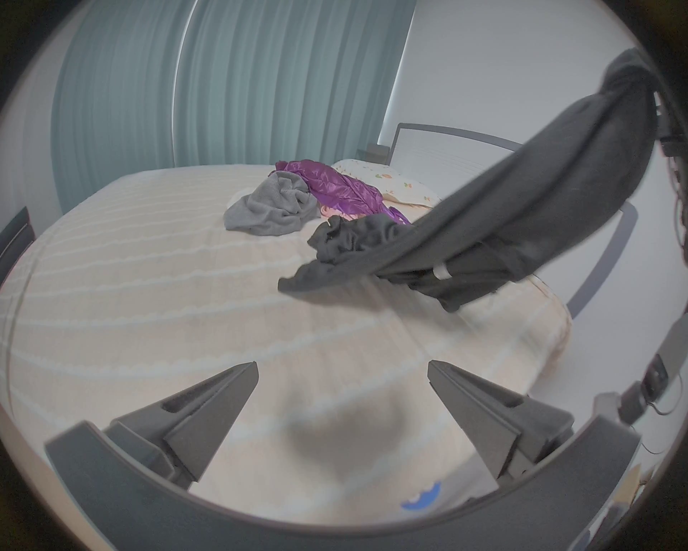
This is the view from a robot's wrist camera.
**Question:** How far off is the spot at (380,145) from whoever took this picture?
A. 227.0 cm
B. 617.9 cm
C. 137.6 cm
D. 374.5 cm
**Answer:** C

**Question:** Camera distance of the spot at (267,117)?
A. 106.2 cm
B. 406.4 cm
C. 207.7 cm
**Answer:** A

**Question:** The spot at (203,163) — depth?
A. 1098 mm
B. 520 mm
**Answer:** A

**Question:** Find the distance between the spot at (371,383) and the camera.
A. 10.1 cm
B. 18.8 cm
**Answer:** B

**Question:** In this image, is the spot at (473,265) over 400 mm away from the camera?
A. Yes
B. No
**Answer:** B

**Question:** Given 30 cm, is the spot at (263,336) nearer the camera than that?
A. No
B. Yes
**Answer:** B

